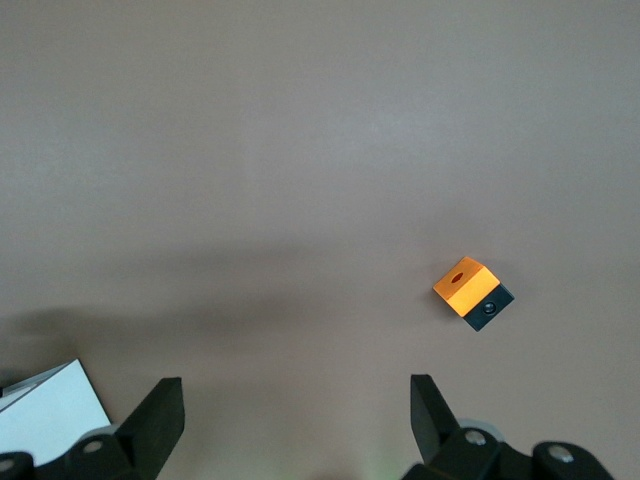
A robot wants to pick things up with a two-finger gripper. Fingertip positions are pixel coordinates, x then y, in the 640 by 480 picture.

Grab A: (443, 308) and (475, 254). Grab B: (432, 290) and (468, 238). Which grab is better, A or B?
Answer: A

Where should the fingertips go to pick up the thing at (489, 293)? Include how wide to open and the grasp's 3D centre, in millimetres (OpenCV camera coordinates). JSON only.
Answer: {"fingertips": [[449, 313], [496, 272]], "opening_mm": 90, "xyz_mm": [219, 75, 562]}

